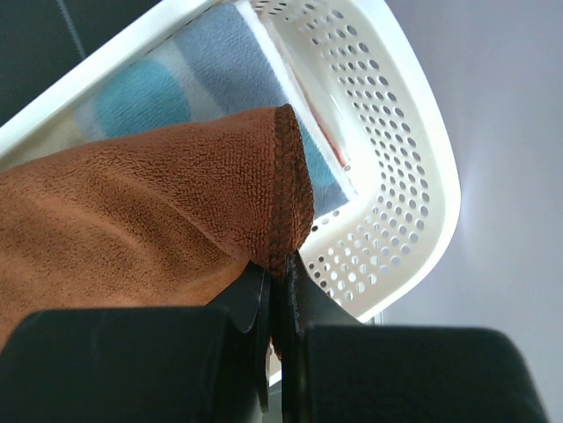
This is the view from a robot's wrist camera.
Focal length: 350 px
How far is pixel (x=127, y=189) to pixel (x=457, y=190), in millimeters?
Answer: 204 mm.
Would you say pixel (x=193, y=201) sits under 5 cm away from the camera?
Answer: No.
